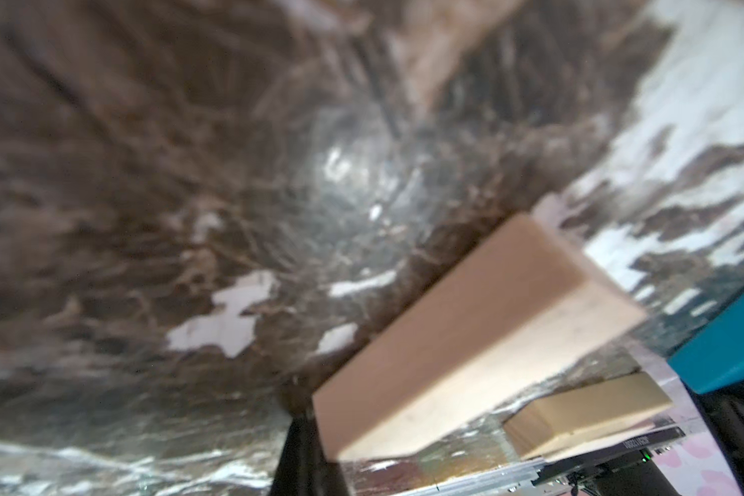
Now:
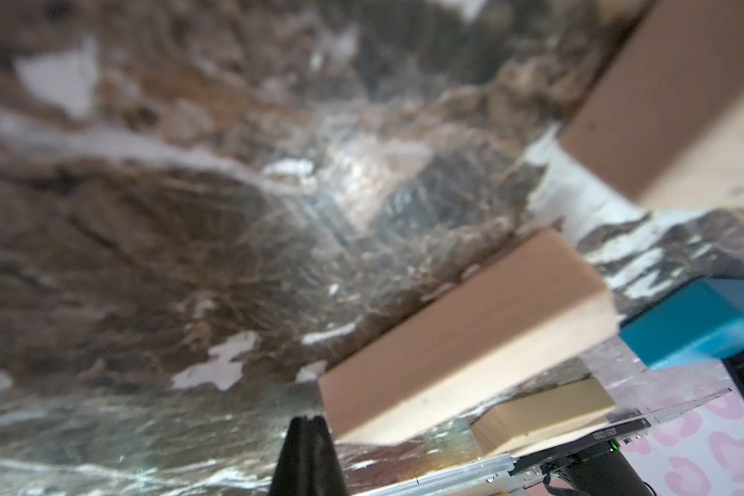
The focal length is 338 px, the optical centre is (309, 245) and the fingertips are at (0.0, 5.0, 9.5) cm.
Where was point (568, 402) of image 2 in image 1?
[615, 398]
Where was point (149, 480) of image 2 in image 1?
[145, 472]
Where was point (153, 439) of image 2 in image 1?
[148, 418]
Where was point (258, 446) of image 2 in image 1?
[270, 436]
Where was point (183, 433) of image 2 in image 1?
[183, 413]
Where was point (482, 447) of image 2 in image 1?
[516, 448]
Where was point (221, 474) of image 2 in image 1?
[228, 469]
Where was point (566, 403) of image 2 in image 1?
[614, 400]
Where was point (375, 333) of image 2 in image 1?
[417, 288]
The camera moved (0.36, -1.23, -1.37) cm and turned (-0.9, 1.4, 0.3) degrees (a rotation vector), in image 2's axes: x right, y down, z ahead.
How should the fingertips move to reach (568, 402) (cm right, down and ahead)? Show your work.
Match in image 1: (615, 398)
Lens distortion: small
With the camera's turn undone = (615, 398) rotated by (0.9, -1.4, -0.3) degrees = (599, 387)
Disparity in x = 599 − 568 = 31 px
Pixels from centre = 599 − 309 = 290 px
Depth = (focal length × move right − pixels from centre × move ahead) ÷ disparity = (338 × 0.36 − 290 × (-1.37)) ÷ 31 = (121.68 − (-397.3)) ÷ 31 = 518.98 ÷ 31 = 16.7 cm
Right of the camera ≈ 12.8 cm
Down from the camera ≈ 7.3 cm
Offset = (right, down, depth) − fingertips = (12.8, 7.3, 16.7) − (0.0, 5.0, 9.5) = (12.8, 2.3, 7.2) cm
Is that point where the fingertips would close? no
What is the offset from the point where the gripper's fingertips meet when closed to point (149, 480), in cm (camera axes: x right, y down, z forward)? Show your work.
Match in image 1: (145, 472)
Lens distortion: small, but non-square pixels can throw off triangulation
Estimated depth ≈ 10.7 cm
Right of the camera ≈ -5.1 cm
Down from the camera ≈ 7.0 cm
Offset = (right, down, depth) − fingertips = (-5.1, 7.0, 10.7) − (0.0, 5.0, 9.5) = (-5.1, 2.0, 1.2) cm
Is that point where the fingertips would close? no
